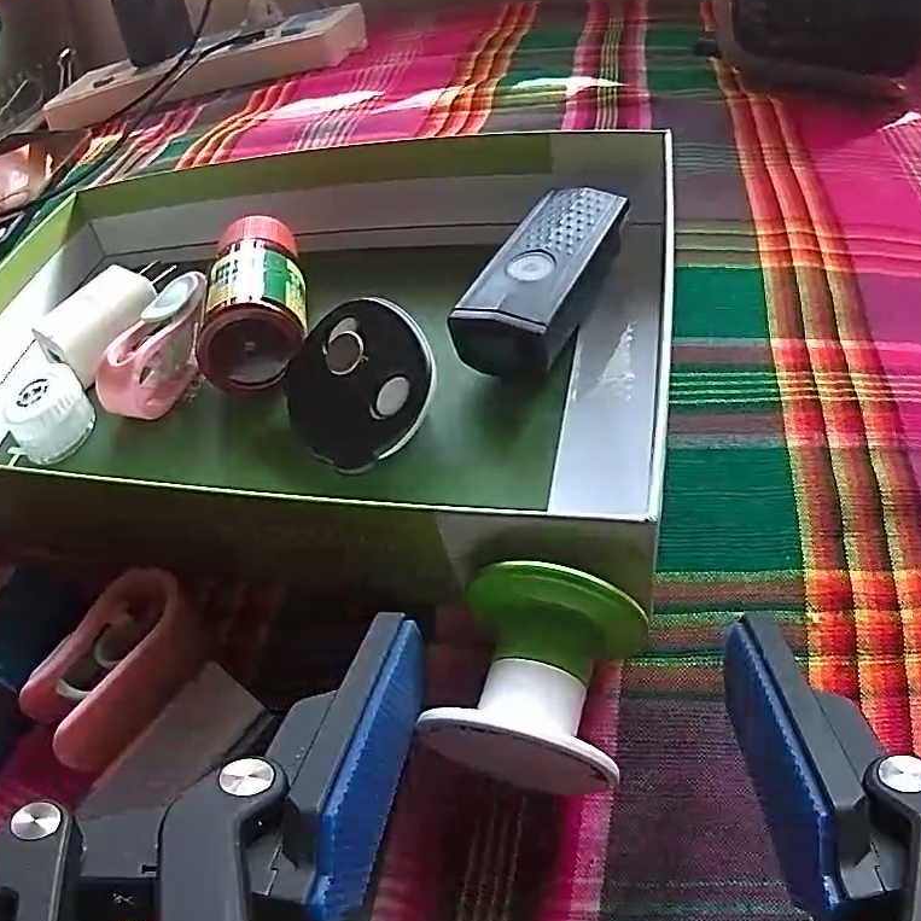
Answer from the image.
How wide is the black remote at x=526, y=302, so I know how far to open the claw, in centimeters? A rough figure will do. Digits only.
3
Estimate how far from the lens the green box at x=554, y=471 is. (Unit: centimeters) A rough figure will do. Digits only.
17
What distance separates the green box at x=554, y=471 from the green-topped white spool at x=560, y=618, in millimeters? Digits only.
55
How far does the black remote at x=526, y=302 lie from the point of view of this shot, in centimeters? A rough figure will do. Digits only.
18
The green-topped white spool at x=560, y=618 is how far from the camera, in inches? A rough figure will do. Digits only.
5
